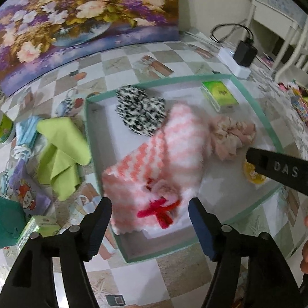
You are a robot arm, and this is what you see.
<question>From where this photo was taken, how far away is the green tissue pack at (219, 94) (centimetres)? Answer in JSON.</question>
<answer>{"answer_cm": 22.3}</answer>
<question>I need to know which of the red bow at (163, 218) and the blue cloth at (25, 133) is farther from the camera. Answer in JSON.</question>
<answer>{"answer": "blue cloth"}</answer>
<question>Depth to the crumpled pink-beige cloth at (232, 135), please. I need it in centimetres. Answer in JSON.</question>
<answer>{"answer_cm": 19.4}</answer>
